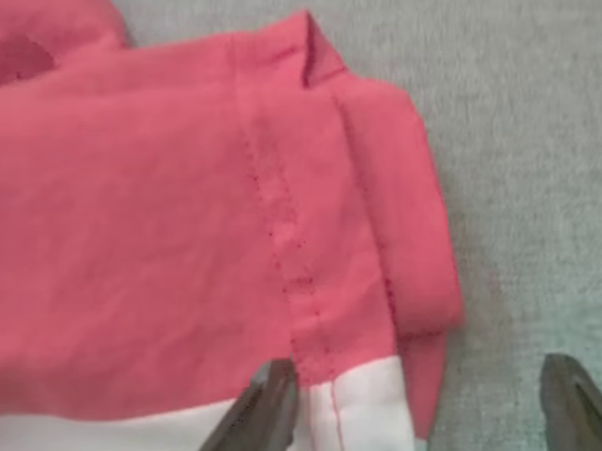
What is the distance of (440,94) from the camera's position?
0.507ft

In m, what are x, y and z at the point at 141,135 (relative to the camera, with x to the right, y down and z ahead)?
(-0.029, -0.016, 0.125)

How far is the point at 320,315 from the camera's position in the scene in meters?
0.108

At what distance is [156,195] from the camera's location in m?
0.120

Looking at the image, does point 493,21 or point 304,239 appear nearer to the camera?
point 304,239

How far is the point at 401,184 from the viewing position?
0.381 feet

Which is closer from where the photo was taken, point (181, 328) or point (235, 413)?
point (235, 413)

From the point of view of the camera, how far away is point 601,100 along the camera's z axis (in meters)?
0.139

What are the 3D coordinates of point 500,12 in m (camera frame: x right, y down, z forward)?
(0.054, -0.057, 0.168)

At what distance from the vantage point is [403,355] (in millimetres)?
111

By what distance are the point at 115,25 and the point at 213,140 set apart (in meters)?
0.093

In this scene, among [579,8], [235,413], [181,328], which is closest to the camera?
[235,413]

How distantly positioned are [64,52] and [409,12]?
0.309 feet

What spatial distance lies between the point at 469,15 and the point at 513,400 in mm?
111

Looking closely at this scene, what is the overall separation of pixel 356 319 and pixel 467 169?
5.1cm

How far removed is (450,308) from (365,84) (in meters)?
0.049

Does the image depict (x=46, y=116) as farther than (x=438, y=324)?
Yes

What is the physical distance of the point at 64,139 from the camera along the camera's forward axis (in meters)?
0.128

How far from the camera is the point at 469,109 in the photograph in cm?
14.9

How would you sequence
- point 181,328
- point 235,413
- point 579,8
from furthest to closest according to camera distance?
point 579,8, point 181,328, point 235,413

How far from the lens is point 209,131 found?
12.3 cm

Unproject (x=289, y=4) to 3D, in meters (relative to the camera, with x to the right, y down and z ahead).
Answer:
(-0.002, -0.065, 0.198)

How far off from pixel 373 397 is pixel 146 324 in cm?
4.3
